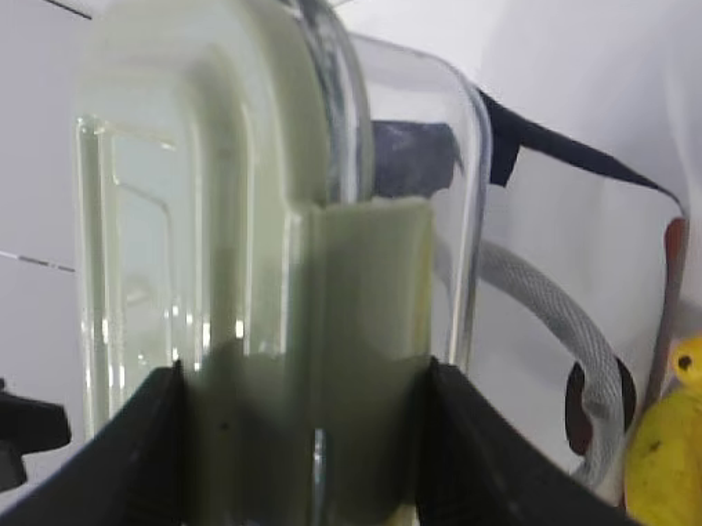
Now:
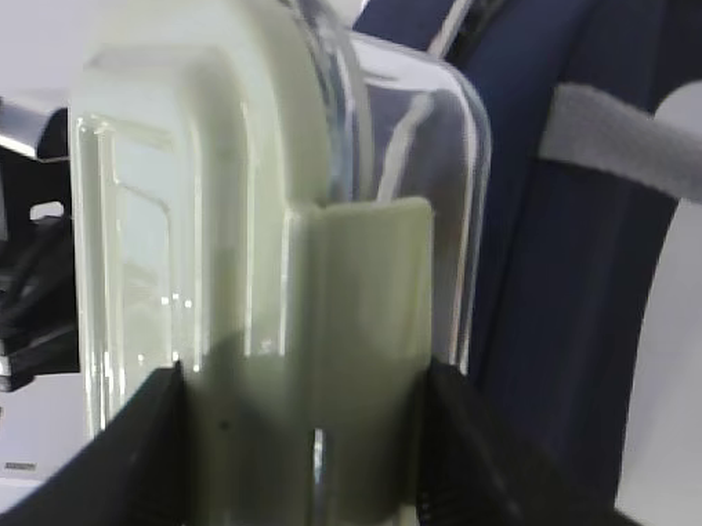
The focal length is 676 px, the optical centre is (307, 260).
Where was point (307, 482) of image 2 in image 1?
moved
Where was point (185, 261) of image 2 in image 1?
moved
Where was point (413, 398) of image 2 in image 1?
on the gripper
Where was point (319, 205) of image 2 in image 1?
moved
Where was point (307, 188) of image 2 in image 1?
moved
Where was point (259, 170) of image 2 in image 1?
moved
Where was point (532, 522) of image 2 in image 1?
on the gripper
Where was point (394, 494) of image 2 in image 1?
on the gripper
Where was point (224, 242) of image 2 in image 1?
moved
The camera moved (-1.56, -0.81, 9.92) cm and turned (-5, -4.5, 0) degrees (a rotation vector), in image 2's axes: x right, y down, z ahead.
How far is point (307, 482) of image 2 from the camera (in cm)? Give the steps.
Same point in image 1: it moved, so can't triangulate
Depth ≈ 9.5 cm
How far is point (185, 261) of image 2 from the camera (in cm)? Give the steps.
Same point in image 1: it moved, so can't triangulate
Depth ≈ 10.3 cm
